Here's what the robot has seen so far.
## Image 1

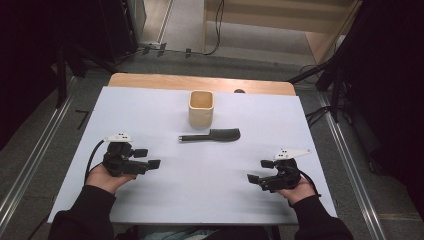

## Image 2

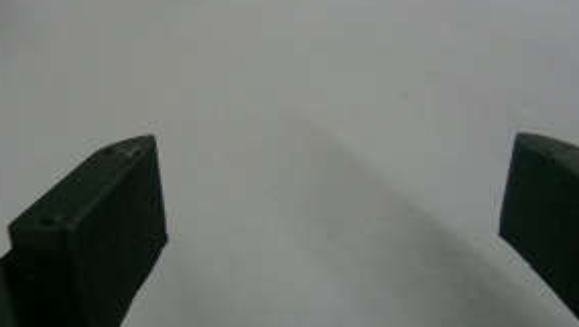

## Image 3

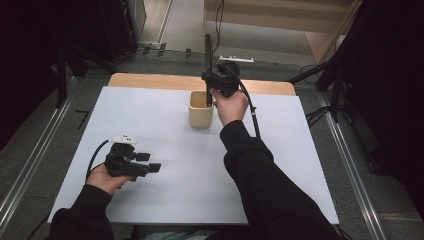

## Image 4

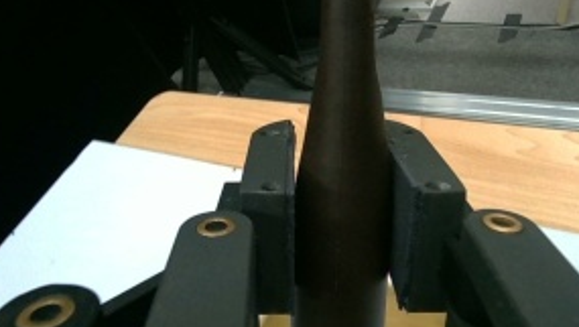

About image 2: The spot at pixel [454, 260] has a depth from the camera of thirteen centimetres.
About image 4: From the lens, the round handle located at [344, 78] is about nine centimetres away.
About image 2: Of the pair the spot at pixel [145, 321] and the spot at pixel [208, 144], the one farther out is the spot at pixel [208, 144].
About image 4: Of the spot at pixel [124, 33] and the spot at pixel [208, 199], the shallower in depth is the spot at pixel [208, 199].
